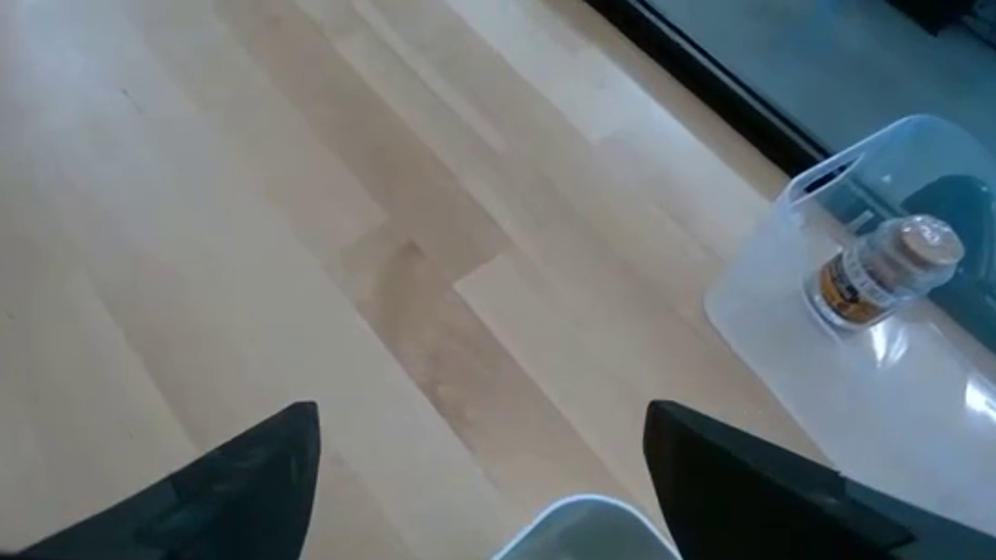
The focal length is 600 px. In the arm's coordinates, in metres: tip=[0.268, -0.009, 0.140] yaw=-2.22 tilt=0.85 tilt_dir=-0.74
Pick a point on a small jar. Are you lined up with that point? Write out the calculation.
Small jar: at (901, 259)
Going straight down, the gripper lands at: (423, 544)
Error right in the picture ≈ 0.227 m
Error up in the picture ≈ 0.129 m
Picture right, in the arm's axes = (cos(yaw), sin(yaw)) = (cos(-2.22), sin(-2.22)) = (-0.605, -0.797)
Picture up, in the arm's axes = (-sin(yaw), cos(yaw)) = (0.797, -0.605)
Move = error right · picture right + error up · picture up = 0.227 · (-0.605, -0.797) + 0.129 · (0.797, -0.605) = (-0.035, -0.259) m
Target = tip + move = (0.268, -0.009) + (-0.035, -0.259) = (0.233, -0.268) m
Distance to move = √((-0.035)² + (-0.259)²) = 0.261 m
Lined up (within 0.02 m)? 0.261 ≥ 0.02, so no
